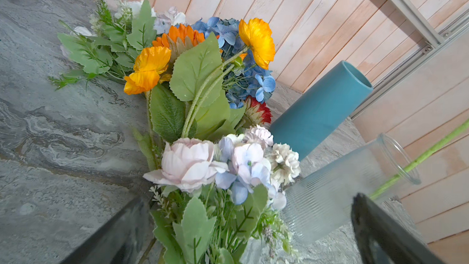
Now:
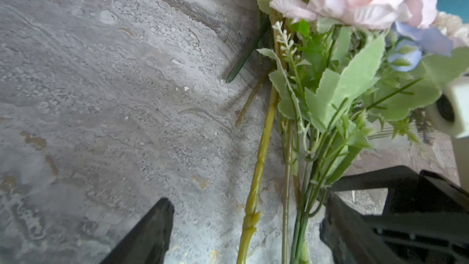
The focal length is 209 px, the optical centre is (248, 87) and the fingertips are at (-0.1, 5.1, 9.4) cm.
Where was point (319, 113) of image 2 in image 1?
[185, 253]
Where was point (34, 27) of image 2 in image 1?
out of view
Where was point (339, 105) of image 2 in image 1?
[194, 244]
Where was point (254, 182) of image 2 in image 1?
out of view
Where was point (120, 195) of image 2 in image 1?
out of view
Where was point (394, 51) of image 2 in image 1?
[230, 191]
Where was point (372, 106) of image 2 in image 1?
[237, 231]
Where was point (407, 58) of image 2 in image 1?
[239, 194]
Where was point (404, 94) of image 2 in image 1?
[250, 218]
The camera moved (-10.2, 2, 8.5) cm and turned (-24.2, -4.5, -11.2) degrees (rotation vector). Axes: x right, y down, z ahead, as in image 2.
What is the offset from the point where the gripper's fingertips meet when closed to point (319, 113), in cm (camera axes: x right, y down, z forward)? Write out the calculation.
Match in image 1: (185, 253)
Lens distortion: small
Without the rotation = (185, 253) rotated by (24.2, 4.5, 11.2) degrees = (195, 129)
Parallax in x = 195 − 319 = -124 px
Pixels from centre = 195 − 248 = -53 px
Depth = (focal length × move right − pixels from centre × move ahead) ÷ parallax = (209 × (-10.2) − (-53) × 8.5) ÷ (-124) = (-2131.8 − (-450.5)) ÷ (-124) = -1681.3 ÷ (-124) = 13.6 cm
Right of the camera = (x − centre x) × depth ÷ focal length = (319 − 248) × 13.6 ÷ 209 = 4.6 cm
Down from the camera = (y − centre y) × depth ÷ focal length = (113 − 87) × 13.6 ÷ 209 = 1.7 cm
Offset = (right, down, depth) − fingertips = (4.6, 1.7, 13.6) − (-0.1, 5.1, 9.4) = (4.7, -3.4, 4.2) cm
Between the fingers? no
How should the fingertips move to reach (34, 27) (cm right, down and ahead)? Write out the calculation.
Match in image 1: out of view, so can't triangulate
Depth by eye ≈ 12.1 cm
Right of the camera ≈ -12.4 cm
Down from the camera ≈ -3.3 cm
Offset = (right, down, depth) − fingertips = (-12.4, -3.3, 12.1) − (-0.1, 5.1, 9.4) = (-12.3, -8.4, 2.7) cm
Between the fingers? no
